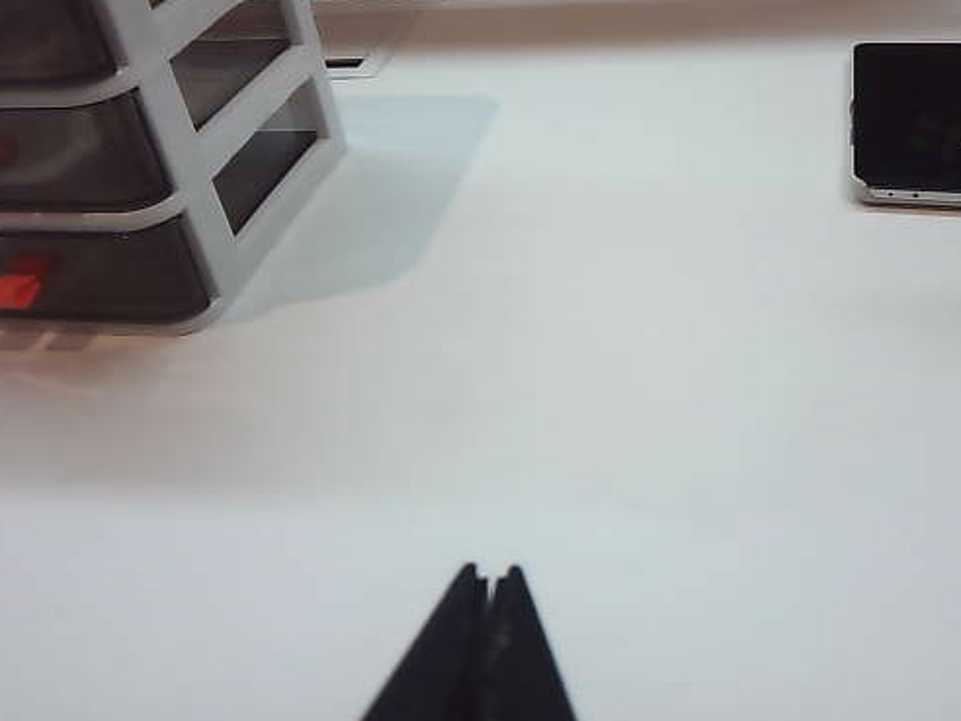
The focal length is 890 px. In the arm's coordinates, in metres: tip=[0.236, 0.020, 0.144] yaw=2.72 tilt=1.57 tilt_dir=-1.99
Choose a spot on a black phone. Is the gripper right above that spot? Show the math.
Black phone: at (942, 141)
Where the gripper would land: below the picture
Offset right in the picture: about 0.164 m
Offset up in the picture: about 0.318 m
Picture right, in the arm's axes = (cos(yaw), sin(yaw)) = (cos(2.72), sin(2.72)) = (-0.912, 0.409)
Picture up, in the arm's axes = (-sin(yaw), cos(yaw)) = (-0.409, -0.912)
Move = offset right * picture right + offset up * picture up = 0.164 * (-0.912, 0.409) + 0.318 * (-0.409, -0.912) = (-0.280, -0.223) m
Target = tip + move = (0.236, 0.020) + (-0.280, -0.223) = (-0.044, -0.203) m
Distance to move = sqrt((-0.280)^2 + (-0.223)^2) = 0.358 m
Lined up (within 0.02 m)? 0.358 >= 0.02, so no
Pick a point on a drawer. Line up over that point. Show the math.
Drawer: at (79, 278)
Where the gripper would land: below the picture
Offset right in the picture: about -0.191 m
Offset up in the picture: about 0.219 m
Picture right, in the arm's axes = (cos(yaw), sin(yaw)) = (cos(2.72), sin(2.72)) = (-0.912, 0.409)
Picture up, in the arm's axes = (-sin(yaw), cos(yaw)) = (-0.409, -0.912)
Move = offset right * picture right + offset up * picture up = -0.191 * (-0.912, 0.409) + 0.219 * (-0.409, -0.912) = (0.085, -0.278) m
Target = tip + move = (0.236, 0.020) + (0.085, -0.278) = (0.321, -0.258) m
Distance to move = sqrt(0.085^2 + (-0.278)^2) = 0.291 m
Lined up already (within 0.02 m)? 0.291 >= 0.02, so no
